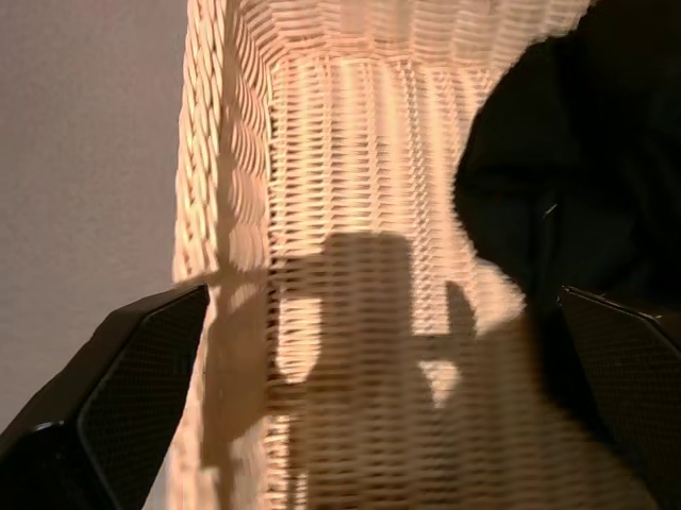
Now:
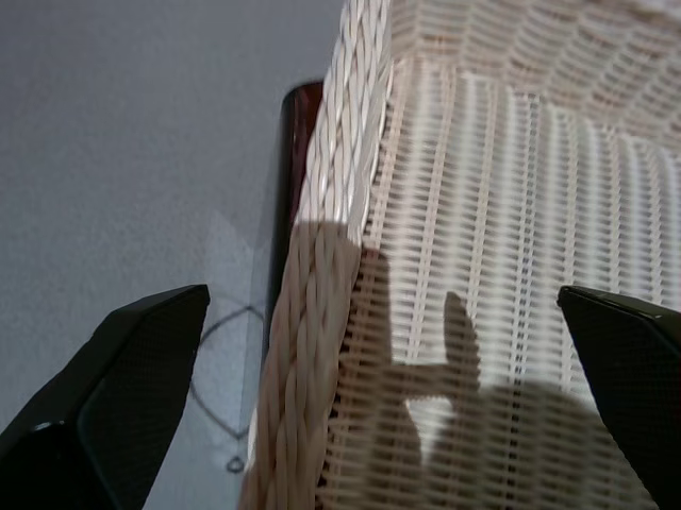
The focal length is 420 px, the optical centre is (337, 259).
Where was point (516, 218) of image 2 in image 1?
[407, 177]
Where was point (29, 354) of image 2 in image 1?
hidden
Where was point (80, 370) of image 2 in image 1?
on the gripper
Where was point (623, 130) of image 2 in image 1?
[496, 69]
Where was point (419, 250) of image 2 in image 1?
[322, 228]
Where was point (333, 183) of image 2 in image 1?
[208, 193]
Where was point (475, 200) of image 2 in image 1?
[366, 171]
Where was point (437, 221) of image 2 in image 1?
[334, 198]
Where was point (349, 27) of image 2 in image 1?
[201, 54]
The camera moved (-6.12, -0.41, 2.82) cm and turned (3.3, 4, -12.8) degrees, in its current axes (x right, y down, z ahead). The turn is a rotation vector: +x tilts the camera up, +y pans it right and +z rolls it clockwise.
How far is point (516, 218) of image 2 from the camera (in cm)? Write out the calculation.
Match in image 1: (407, 177)
Lens distortion: small
Corrected for the turn = (407, 177) rotated by (-3.3, -4, 12.8) degrees = (390, 216)
Shift in x = 390 - 516 = -126 px
Pixels from centre = 390 - 337 = 53 px
Depth = (focal length * move right - pixels from centre * move ahead) / shift = (420 * (-6.12) - 53 * 2.82) / (-126) = (-2570.4 - 149.46) / (-126) = -2719.86 / (-126) = 21.6 cm
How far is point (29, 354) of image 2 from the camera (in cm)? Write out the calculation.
Match in image 1: hidden, so can't triangulate
Depth: about 52.0 cm
